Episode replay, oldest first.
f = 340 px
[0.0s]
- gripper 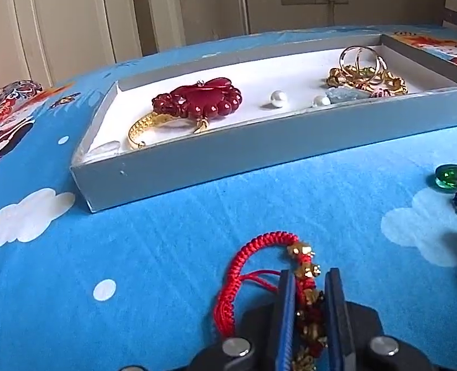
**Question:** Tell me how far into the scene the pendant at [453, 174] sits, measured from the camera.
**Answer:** 15.6 centimeters

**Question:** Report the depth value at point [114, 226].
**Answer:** 18.7 centimeters

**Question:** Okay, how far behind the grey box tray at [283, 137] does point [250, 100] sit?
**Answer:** 9.4 centimeters

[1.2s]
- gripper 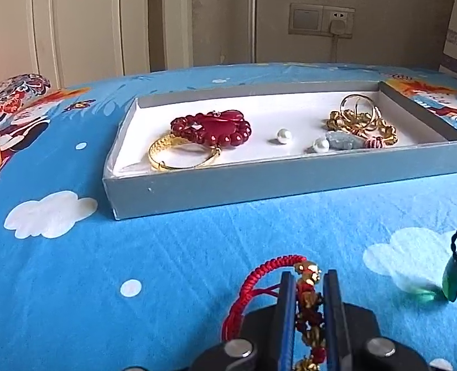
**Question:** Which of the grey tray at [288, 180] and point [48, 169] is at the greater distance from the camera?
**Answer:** Point [48, 169]

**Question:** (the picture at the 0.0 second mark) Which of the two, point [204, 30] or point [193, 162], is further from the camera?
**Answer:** Point [204, 30]

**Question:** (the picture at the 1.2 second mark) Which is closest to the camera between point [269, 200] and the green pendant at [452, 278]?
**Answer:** The green pendant at [452, 278]

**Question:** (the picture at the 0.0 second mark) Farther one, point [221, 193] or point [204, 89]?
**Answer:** Point [204, 89]

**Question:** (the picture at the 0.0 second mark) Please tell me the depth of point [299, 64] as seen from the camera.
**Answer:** 33.3 centimeters

